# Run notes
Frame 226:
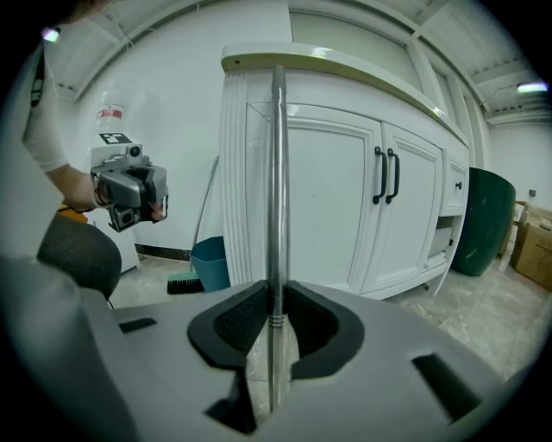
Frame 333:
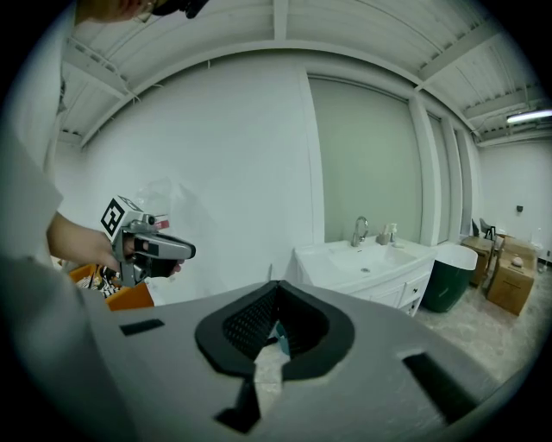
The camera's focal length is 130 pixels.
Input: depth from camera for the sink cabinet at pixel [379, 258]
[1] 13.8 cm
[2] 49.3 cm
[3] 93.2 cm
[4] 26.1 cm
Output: [3]
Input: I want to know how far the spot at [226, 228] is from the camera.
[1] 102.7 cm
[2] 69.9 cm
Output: [1]
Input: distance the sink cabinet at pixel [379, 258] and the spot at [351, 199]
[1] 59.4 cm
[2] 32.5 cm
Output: [1]
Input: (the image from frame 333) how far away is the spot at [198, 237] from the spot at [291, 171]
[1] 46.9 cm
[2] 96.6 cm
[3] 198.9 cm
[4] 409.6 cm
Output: [2]
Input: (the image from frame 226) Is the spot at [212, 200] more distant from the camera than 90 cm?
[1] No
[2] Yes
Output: [1]
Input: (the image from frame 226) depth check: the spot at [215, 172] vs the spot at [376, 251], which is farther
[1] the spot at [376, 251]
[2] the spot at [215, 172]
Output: [2]
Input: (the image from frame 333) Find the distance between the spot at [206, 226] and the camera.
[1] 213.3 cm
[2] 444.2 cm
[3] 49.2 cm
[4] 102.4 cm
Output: [4]
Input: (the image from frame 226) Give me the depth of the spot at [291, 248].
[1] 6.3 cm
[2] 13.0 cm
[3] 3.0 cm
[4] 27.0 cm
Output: [4]
